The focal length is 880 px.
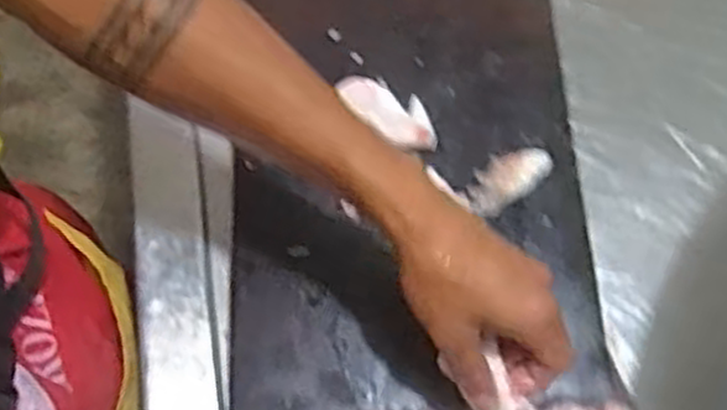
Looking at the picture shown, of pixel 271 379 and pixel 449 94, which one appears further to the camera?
pixel 449 94

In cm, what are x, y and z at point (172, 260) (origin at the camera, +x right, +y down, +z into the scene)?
(-13.4, 3.9, 61.9)

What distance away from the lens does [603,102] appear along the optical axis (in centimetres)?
70.1

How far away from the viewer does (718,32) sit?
29.26 inches

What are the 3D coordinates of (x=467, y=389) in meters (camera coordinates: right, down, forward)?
(0.062, 0.109, 0.522)

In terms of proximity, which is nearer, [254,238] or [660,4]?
[254,238]

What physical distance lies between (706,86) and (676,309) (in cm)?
19.7

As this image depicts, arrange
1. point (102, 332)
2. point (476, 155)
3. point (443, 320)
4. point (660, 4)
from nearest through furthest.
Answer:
point (443, 320) < point (102, 332) < point (476, 155) < point (660, 4)

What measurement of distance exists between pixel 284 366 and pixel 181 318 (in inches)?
3.12

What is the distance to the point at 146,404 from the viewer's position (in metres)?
0.58

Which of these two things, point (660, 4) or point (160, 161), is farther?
point (660, 4)

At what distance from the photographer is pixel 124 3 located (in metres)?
0.42

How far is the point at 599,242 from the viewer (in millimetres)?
661

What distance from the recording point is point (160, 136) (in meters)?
0.64

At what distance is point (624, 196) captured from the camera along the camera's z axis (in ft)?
2.20

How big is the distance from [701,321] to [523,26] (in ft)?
0.84

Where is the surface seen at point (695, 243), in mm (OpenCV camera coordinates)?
(247, 29, 659)

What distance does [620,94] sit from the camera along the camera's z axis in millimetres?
707

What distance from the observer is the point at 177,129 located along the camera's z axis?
64.1cm

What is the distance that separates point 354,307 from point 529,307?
153 mm

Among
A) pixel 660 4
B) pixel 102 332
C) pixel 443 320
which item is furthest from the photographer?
pixel 660 4

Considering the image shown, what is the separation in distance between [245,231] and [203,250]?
0.108 ft

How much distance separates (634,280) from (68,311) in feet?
1.31
